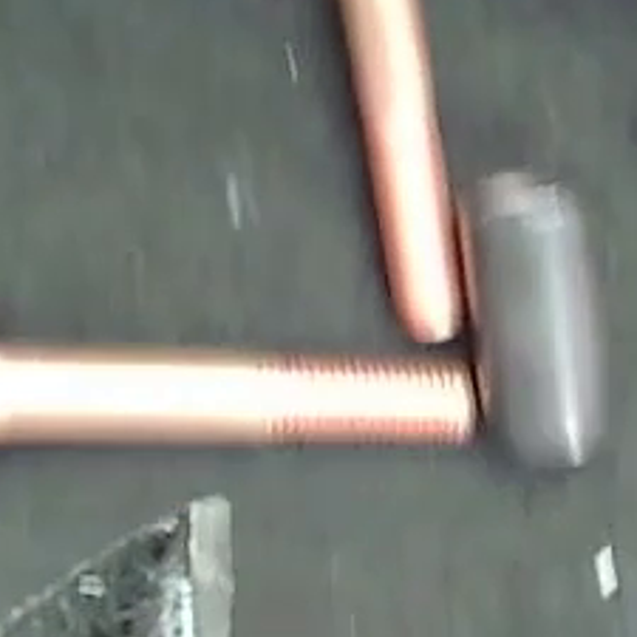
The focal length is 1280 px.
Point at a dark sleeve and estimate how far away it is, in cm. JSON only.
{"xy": [536, 315], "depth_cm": 14.9}
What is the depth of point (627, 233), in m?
0.153
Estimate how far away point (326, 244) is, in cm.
14.9
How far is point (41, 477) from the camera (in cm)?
15.4
